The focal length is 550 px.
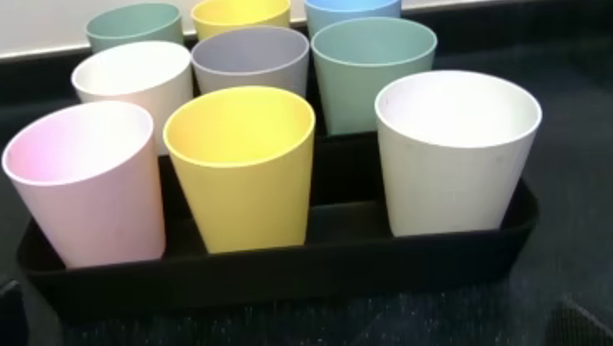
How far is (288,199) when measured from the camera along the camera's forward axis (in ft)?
0.880

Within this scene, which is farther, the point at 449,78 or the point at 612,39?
the point at 612,39

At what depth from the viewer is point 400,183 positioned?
0.278 meters

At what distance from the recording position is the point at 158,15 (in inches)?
16.30

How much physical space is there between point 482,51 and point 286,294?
0.326 meters

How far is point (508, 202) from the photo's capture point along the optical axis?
0.280m

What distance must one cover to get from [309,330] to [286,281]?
2.6 centimetres

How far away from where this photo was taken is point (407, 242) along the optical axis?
270 millimetres

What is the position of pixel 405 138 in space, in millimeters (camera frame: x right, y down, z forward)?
(45, -16, 256)

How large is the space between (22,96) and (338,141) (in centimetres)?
32.0

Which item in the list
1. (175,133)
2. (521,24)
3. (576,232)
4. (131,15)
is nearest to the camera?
(175,133)

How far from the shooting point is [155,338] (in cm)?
27.3

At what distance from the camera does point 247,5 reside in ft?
1.335

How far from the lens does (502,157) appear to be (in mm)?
253

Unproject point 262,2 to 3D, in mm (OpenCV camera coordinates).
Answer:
(-33, -129, 405)

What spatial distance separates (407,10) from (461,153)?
26.7 centimetres

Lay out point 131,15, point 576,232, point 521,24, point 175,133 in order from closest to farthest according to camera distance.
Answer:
point 175,133 < point 576,232 < point 131,15 < point 521,24

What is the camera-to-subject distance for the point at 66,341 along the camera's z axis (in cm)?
27.1

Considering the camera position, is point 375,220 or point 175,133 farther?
point 375,220

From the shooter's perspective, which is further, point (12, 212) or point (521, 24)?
point (521, 24)

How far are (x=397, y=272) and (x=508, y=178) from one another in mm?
71

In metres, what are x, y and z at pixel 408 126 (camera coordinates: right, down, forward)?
(0.055, -0.025, 0.300)

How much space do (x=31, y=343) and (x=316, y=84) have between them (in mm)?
234
